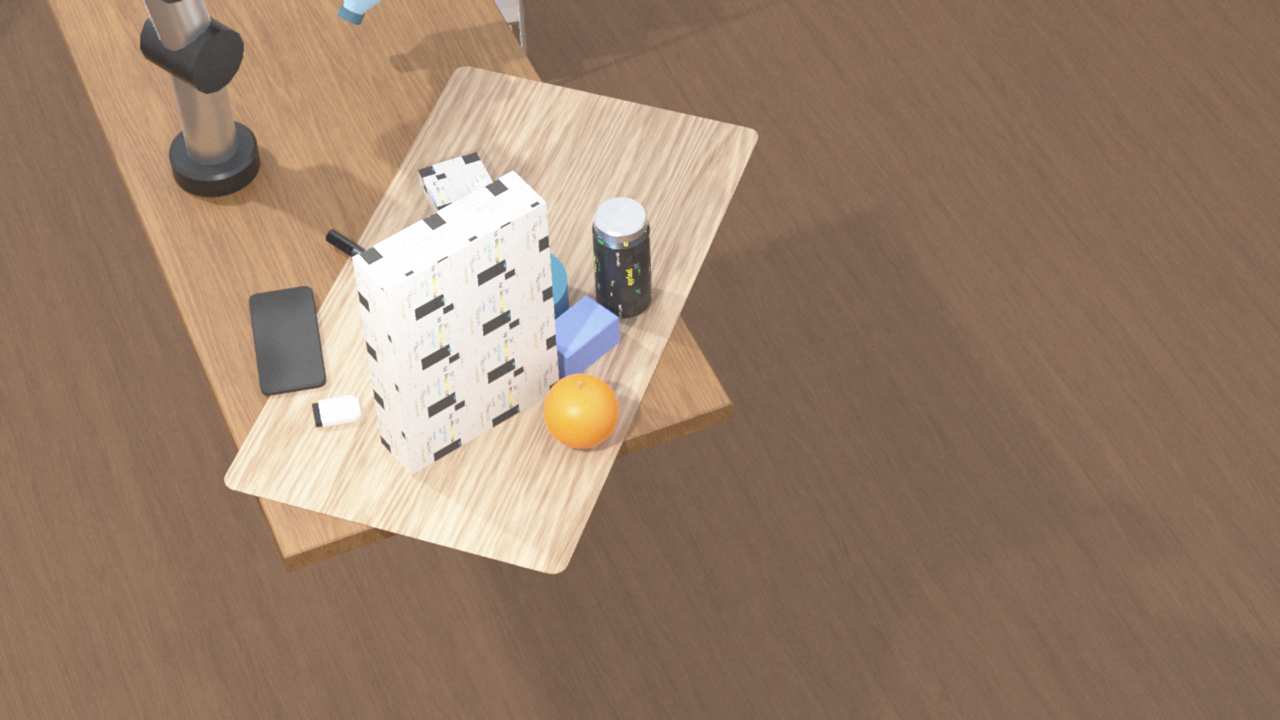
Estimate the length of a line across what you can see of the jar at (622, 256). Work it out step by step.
Real span ≈ 6.0 cm
Edge pixels: (594, 258), (650, 256)
Span in pixels = √((650 - 594)² + (258 - 256)²) = 56 px
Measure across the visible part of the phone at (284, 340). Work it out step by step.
Real span ≈ 7.2 cm
Edge pixels: (254, 345), (319, 335)
Span in pixels = √((319 - 254)² + (345 - 335)²) = 66 px
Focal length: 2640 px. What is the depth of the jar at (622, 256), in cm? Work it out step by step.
Depth = focal length × real span / span in pixels = 2640 × 6.0 / 56 = 282.9 cm
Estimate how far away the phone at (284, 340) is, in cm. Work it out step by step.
Depth = focal length × real span / span in pixels = 2640 × 7.2 / 66 = 288.0 cm
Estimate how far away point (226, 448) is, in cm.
393.1
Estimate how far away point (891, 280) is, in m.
4.12
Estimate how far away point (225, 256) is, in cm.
298.7
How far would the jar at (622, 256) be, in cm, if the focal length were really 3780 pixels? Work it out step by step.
Depth = focal length × real span / span in pixels = 3780 × 6.0 / 56 = 405.0 cm
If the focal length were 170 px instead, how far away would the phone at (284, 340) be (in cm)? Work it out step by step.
Depth = focal length × real span / span in pixels = 170 × 7.2 / 66 = 18.5 cm
